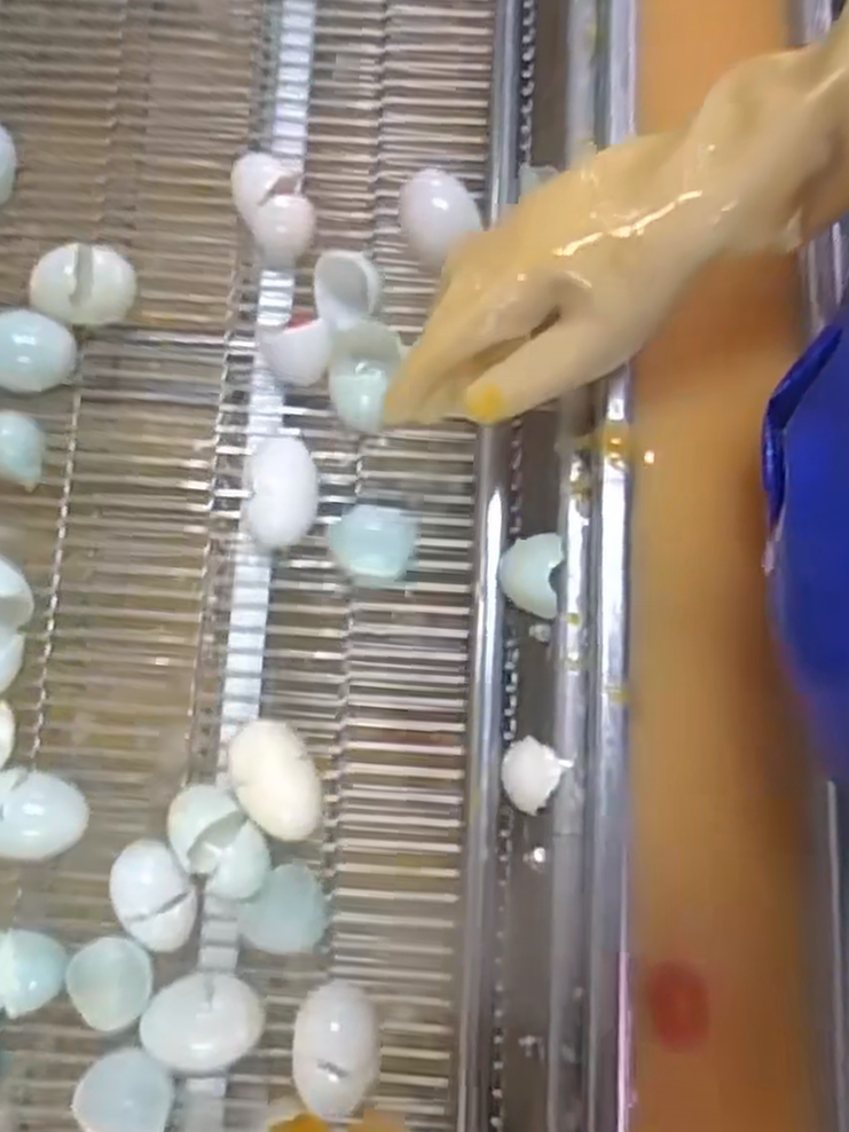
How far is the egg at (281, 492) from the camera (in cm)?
50.7
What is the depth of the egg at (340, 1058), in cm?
45.6
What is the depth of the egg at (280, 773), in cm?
48.1
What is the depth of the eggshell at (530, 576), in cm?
48.5
